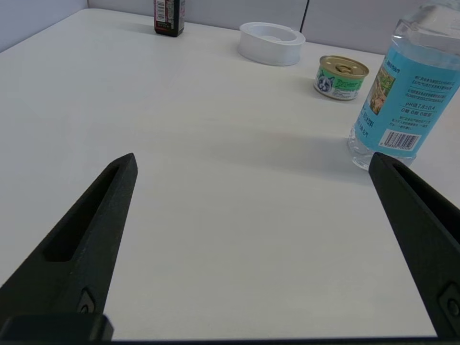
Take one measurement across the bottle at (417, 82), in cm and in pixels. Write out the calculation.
Real size ≈ 6.1 cm
Edge pixels: (383, 60), (448, 103)
Size in the image = √((448 - 383)² + (103 - 60)²) = 78 px
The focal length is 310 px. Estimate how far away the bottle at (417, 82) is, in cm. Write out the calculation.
Depth = focal length × real size / size in the image = 310 × 6.1 / 78 = 24.2 cm
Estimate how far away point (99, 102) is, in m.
0.332
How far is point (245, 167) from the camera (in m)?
0.282
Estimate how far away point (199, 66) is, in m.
0.438
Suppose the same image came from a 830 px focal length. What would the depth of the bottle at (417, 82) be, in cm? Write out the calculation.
Depth = focal length × real size / size in the image = 830 × 6.1 / 78 = 64.9 cm
